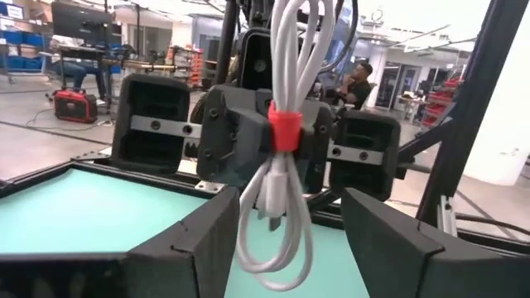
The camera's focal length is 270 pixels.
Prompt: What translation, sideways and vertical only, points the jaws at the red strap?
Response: Shift it 0.3cm left and 3.0cm up.

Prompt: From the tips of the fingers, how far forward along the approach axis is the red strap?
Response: Roughly 1.1cm ahead of the tips.

